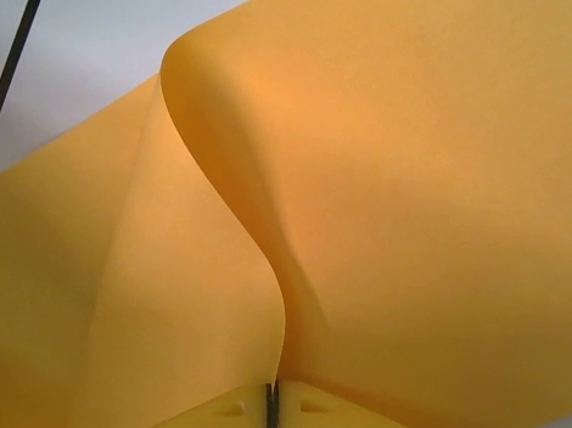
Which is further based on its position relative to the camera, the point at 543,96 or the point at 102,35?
the point at 102,35

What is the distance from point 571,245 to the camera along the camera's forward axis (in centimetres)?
8.1

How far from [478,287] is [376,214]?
0.022 metres

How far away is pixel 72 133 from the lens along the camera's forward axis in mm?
111

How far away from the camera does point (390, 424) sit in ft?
0.236

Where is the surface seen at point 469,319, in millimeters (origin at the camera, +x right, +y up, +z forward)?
(32, -18, 84)

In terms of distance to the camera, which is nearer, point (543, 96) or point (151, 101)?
point (543, 96)

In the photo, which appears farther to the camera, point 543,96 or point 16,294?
point 16,294

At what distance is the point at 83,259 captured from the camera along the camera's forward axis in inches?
4.22

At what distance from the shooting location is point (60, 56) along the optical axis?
4.51 inches

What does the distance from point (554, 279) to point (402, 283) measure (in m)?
0.025

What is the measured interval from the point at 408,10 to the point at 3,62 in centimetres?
9.9

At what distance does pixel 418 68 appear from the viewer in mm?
90

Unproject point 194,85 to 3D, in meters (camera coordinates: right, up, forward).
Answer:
(-0.019, 0.027, 0.101)

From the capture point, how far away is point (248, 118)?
0.098m

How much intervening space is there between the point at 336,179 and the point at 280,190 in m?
0.011

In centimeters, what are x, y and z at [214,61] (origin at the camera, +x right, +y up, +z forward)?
(-1.5, 3.2, 10.0)

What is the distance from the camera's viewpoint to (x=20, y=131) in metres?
0.117

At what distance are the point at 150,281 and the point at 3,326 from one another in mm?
44

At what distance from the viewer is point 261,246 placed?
3.72 inches

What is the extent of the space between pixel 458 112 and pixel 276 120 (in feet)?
0.110
